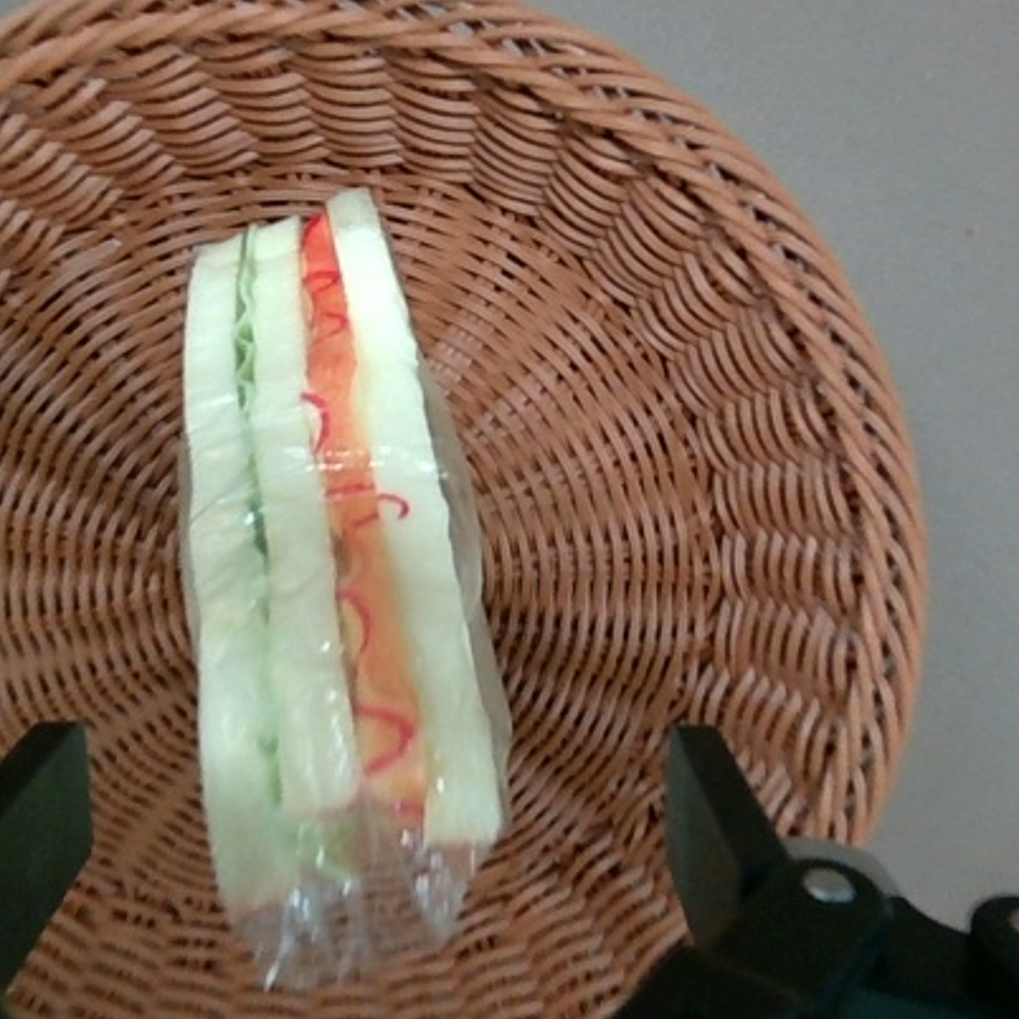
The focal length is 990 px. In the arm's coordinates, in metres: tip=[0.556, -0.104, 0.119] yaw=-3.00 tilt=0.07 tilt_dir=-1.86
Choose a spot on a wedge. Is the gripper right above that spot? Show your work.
Wedge: pixel (328, 591)
Where the gripper would land: (385, 741)
Offset right in the image ~ -0.010 m
Offset up in the image ~ 0.024 m
Image right, in the arm's axes = (cos(yaw), sin(yaw)) = (cos(-3.00), sin(-3.00)) = (-0.990, -0.141)
Image up, in the arm's axes = (-sin(yaw), cos(yaw)) = (0.141, -0.990)
Move = offset right * image right + offset up * image up = -0.010 * (-0.990, -0.141) + 0.024 * (0.141, -0.990) = (0.013, -0.022) m
Goal = tip + move = (0.556, -0.104) + (0.013, -0.022) = (0.569, -0.126) m
Distance to move = sqrt(0.013**2 + (-0.022)**2) = 0.026 m
Lined up (within 0.02 m)? 0.026 >= 0.02, so no
